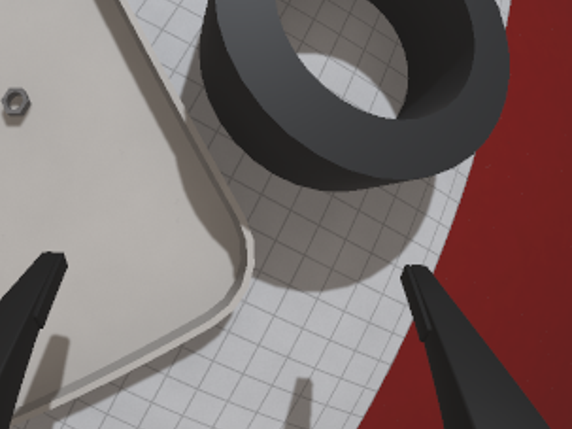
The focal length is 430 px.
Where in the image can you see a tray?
[34,174]

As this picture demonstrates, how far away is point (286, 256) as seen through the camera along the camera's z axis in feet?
0.543

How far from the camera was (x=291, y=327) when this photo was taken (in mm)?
166

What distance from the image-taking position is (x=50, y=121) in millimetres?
138

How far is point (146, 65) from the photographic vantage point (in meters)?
0.148

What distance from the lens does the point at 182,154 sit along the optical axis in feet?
0.498

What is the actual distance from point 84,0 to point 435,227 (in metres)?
0.176

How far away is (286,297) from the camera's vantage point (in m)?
0.165

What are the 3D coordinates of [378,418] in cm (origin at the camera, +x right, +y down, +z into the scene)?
(29.5, 63.5, 122.7)

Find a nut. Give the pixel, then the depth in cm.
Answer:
(8,102), 13.1 cm

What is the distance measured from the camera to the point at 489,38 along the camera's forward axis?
14.0 cm

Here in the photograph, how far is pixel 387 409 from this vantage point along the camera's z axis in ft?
4.054

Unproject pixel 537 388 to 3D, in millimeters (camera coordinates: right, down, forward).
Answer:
(998, 710, 1434)
